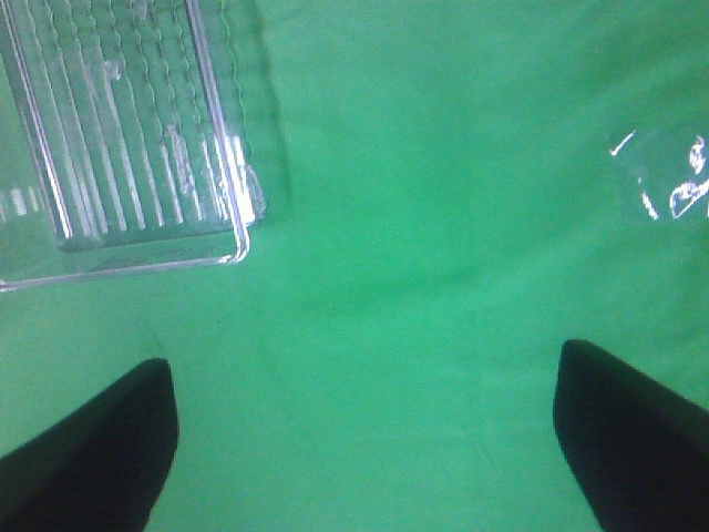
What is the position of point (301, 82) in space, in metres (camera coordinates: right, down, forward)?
(-0.027, -0.084, 0.285)

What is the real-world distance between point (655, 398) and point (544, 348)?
22.1 centimetres

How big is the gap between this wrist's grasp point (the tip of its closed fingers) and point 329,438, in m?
0.23

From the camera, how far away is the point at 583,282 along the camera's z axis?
0.29m

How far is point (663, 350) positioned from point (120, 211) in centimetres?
30.3

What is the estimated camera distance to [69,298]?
328 millimetres

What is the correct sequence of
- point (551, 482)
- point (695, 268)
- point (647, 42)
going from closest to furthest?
point (647, 42), point (695, 268), point (551, 482)

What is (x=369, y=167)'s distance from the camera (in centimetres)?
29.1

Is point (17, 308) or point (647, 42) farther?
point (17, 308)

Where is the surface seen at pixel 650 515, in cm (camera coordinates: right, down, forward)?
(4.6, 4.2, 8.7)

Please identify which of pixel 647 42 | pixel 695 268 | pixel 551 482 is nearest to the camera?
pixel 647 42

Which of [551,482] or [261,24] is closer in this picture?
[261,24]

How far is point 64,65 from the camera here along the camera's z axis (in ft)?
0.98

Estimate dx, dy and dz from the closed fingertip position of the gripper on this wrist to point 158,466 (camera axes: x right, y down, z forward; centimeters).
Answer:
(-3.9, 1.2, -0.9)

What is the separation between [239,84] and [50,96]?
0.346ft

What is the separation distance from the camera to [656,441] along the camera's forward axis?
0.278 feet

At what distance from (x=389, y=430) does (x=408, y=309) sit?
0.249 ft

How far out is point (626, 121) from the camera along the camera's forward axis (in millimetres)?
273

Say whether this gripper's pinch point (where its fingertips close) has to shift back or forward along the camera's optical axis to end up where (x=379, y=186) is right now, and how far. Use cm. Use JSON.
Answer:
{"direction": "forward", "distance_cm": 17.3}

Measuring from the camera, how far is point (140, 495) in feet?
0.34

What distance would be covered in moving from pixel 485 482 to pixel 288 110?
24.0 cm

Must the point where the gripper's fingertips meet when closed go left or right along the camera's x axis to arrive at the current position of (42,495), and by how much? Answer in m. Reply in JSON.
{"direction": "left", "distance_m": 0.041}

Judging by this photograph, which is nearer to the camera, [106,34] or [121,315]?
[106,34]

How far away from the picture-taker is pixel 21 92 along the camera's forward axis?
11.84 inches

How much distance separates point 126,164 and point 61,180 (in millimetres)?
39

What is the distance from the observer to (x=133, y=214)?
309 millimetres

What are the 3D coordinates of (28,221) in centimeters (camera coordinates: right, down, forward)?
(-18.6, -1.4, 31.9)
